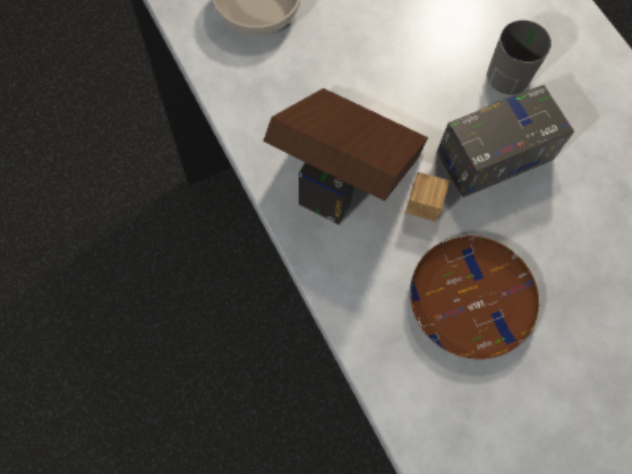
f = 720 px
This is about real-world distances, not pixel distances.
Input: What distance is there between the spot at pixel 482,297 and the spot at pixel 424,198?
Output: 144 mm
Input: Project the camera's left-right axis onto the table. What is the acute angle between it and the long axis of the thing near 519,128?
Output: 24 degrees
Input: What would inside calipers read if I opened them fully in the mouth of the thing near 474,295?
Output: 155 mm
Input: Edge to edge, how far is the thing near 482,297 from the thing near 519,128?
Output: 61 mm
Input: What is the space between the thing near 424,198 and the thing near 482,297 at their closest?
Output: 33 mm
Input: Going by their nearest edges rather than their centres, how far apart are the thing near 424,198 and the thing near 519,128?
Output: 21 mm
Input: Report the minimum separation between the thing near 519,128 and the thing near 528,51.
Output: 33 mm
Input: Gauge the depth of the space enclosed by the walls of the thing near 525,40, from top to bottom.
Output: 77 mm
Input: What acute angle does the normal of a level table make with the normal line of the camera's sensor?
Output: 22 degrees
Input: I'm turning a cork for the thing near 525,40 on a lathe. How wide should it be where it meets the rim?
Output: 64 mm
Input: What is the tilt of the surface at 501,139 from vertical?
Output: 90 degrees
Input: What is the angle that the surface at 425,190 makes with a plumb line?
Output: 90 degrees
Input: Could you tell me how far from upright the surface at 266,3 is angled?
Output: 90 degrees
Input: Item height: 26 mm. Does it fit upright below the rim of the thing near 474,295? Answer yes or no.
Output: No
